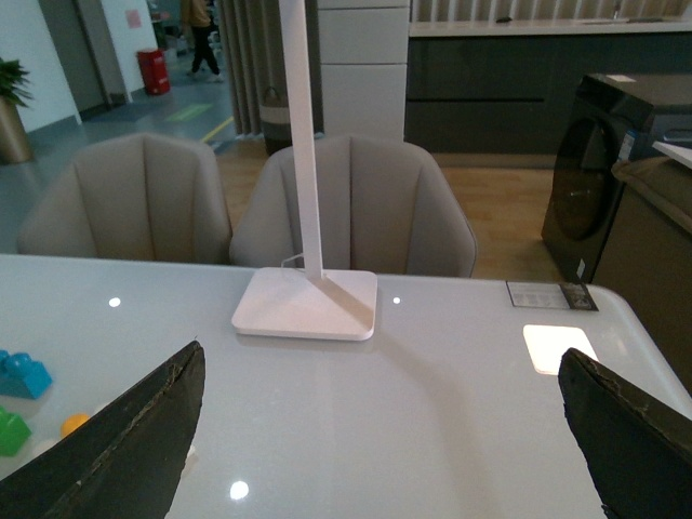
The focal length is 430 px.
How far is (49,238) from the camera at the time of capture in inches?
37.39

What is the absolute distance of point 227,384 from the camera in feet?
1.930

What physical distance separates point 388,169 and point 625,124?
1.214 metres

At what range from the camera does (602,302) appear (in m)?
0.719

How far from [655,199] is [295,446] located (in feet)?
4.602

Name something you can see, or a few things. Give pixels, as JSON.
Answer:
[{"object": "yellow block", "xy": [72, 423]}]

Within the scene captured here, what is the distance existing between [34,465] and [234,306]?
0.688 metres

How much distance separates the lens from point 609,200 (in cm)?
169.6

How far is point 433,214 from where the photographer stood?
91.3cm

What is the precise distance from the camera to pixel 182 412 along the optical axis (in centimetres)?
8.6

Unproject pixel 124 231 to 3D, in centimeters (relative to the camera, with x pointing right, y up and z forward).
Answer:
(-53.8, 8.0, 104.2)

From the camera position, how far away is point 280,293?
0.725m

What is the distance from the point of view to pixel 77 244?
3.280 feet

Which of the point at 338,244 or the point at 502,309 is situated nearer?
the point at 502,309

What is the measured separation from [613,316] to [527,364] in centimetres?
20.2

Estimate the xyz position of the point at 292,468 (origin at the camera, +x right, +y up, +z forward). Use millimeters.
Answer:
(-61, -231, 485)

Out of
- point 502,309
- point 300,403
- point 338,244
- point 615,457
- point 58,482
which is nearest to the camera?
point 58,482

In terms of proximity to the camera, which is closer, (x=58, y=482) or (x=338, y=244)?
(x=58, y=482)
